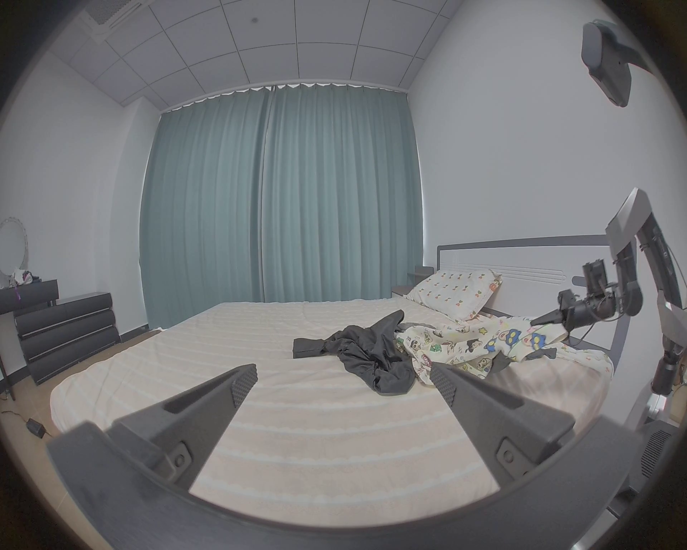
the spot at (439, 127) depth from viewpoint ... 1.32 m
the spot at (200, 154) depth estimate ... 1.52 m
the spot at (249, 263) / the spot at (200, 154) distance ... 1.42 m
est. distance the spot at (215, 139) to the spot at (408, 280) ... 2.70 m
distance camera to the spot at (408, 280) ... 1.98 m
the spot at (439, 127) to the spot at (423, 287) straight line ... 1.50 m
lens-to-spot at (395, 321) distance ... 0.64 m
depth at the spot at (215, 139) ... 1.52 m
